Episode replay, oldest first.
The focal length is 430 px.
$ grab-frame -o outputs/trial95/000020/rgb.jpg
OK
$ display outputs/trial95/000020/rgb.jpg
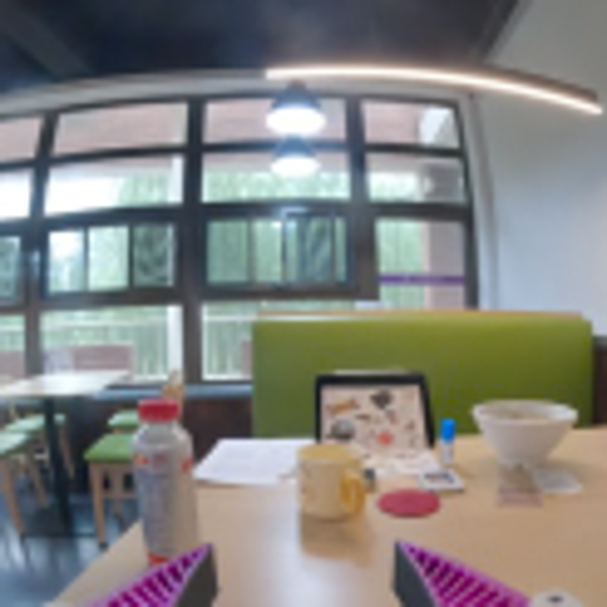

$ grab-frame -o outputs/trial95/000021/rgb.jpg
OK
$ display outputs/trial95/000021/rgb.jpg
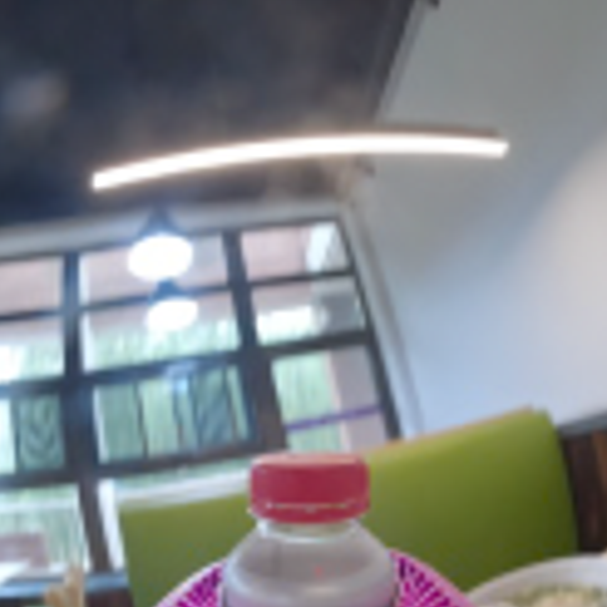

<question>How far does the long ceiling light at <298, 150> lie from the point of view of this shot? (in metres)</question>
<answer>1.09 metres.</answer>
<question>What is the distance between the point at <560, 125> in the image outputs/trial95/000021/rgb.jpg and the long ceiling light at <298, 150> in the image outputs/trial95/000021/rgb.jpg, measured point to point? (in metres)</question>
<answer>0.94 metres.</answer>
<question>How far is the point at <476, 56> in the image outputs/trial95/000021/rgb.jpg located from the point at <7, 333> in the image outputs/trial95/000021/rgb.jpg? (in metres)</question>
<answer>3.31 metres.</answer>
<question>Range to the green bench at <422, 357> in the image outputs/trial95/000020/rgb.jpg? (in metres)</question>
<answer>1.42 metres.</answer>
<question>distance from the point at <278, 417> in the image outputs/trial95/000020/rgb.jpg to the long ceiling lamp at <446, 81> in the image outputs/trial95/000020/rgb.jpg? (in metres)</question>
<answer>1.28 metres.</answer>
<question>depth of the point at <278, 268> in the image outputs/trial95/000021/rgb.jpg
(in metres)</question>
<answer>3.34 metres.</answer>
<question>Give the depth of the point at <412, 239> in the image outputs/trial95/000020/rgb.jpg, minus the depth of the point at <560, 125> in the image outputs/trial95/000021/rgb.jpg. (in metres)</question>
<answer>2.10 metres.</answer>
